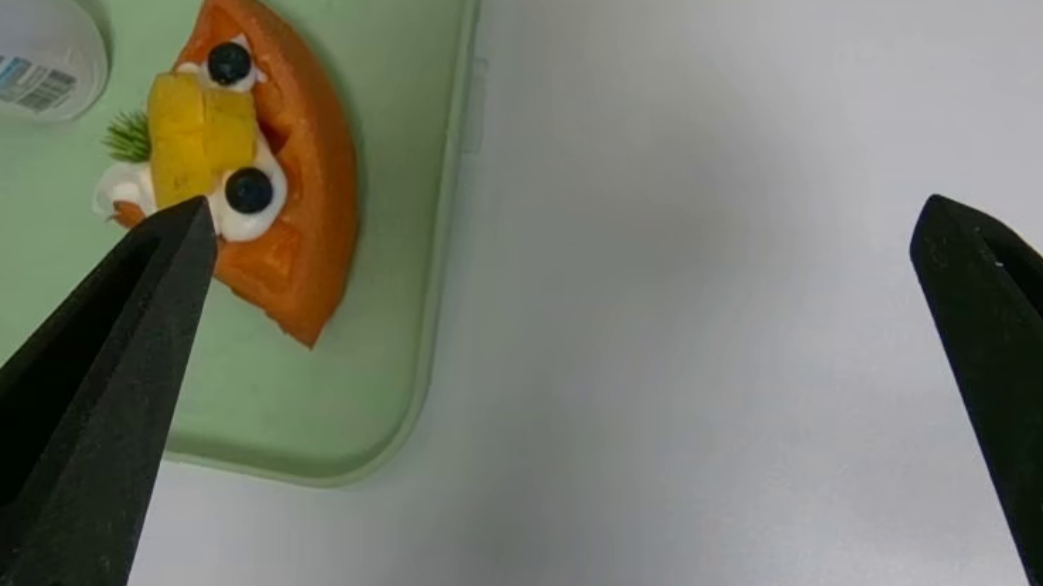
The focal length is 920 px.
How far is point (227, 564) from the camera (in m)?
0.30
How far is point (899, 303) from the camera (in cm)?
25.8
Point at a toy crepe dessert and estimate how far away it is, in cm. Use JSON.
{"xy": [238, 142], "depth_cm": 25.5}
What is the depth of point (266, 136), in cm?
27.1
